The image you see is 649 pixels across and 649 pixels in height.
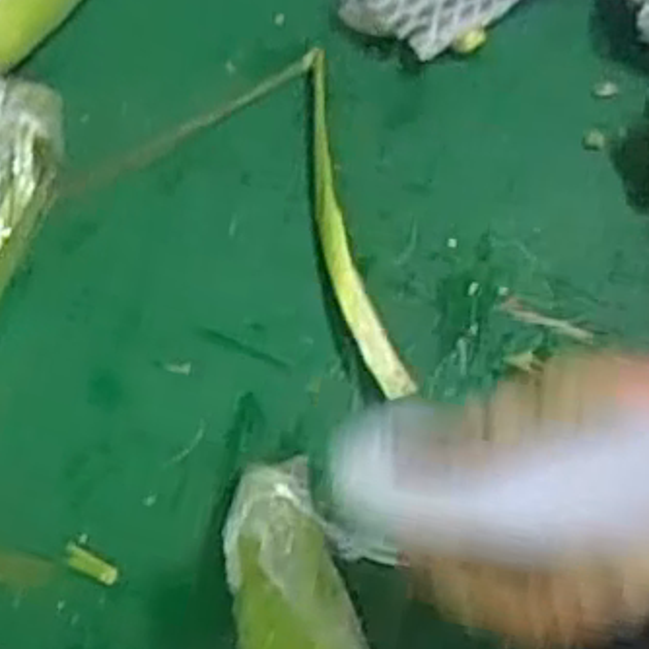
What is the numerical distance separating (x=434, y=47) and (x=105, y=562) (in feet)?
1.07

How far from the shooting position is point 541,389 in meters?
0.39

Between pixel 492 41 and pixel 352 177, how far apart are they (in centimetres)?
11.7

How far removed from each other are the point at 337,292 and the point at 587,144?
0.17 meters

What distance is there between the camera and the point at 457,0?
24.91 inches

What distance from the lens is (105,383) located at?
59.2 centimetres

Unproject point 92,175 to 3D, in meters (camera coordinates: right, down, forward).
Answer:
(-0.124, -0.079, 0.628)

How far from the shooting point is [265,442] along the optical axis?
22.33 inches

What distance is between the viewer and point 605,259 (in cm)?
61.1

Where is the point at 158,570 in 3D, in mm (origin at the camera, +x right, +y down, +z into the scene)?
(-79, 117, 545)

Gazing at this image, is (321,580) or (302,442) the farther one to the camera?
(302,442)

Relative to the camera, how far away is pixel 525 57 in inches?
26.10

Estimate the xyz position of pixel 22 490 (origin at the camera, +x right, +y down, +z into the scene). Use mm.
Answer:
(-155, 86, 594)

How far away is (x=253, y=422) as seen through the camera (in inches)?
22.46

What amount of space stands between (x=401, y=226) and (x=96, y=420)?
190 millimetres

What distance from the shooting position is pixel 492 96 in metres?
0.65

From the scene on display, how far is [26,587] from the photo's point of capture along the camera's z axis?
0.54 meters

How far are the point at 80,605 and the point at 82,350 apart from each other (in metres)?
0.13

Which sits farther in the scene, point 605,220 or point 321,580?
point 605,220

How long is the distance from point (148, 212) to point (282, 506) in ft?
0.64
